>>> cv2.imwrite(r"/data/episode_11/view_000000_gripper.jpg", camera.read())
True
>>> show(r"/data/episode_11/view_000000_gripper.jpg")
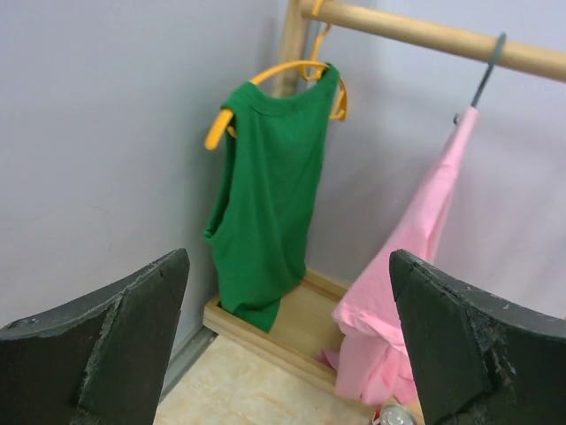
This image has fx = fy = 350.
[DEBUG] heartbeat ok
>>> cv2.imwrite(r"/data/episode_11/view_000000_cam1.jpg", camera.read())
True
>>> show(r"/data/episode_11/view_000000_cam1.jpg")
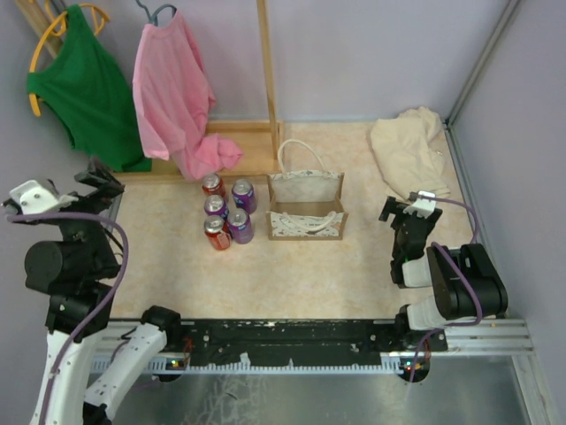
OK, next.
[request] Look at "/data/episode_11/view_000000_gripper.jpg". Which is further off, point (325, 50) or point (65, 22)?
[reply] Point (325, 50)
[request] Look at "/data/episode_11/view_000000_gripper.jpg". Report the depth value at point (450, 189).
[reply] 31.5cm
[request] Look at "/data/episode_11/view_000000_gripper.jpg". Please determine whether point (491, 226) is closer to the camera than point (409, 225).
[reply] No
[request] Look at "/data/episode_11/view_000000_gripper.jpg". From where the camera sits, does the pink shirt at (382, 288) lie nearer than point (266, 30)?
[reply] Yes
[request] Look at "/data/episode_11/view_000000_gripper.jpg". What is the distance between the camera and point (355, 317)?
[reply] 37.1cm
